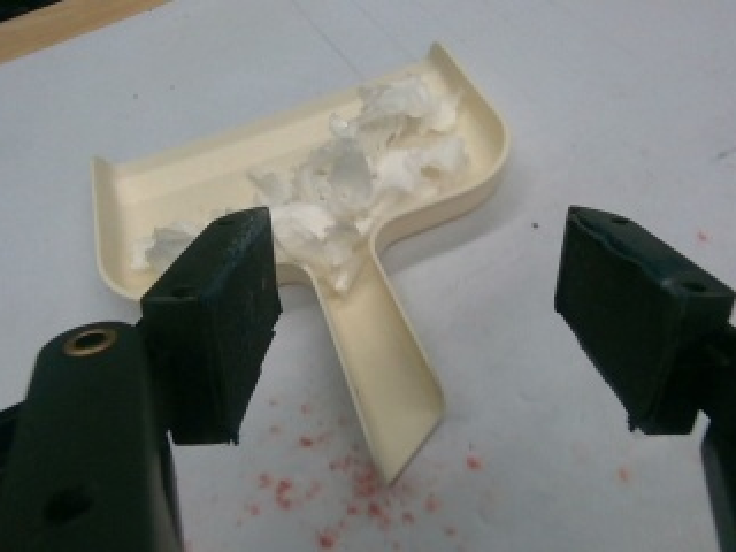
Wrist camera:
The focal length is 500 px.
Q1. Depth of the spot at pixel (129,396) from the viewer? Answer in a sentence.
A1. Measured from the camera, the spot at pixel (129,396) is 65 millimetres away.

Q2. closer to camera: the spot at pixel (228,307) or the spot at pixel (458,28)? Answer in a sentence.
A2. In the depth comparison of the spot at pixel (228,307) and the spot at pixel (458,28), the closer one is the spot at pixel (228,307).

Q3. Guess how far the spot at pixel (431,169) is from the lens. Answer in a sentence.
A3. The distance between the lens and the spot at pixel (431,169) is 222 millimetres.

Q4. Please determine how far apart the spot at pixel (302,286) and the spot at pixel (37,263) are. Answer in a sentence.
A4. The actual distance between the spot at pixel (302,286) and the spot at pixel (37,263) is close to 122 millimetres.

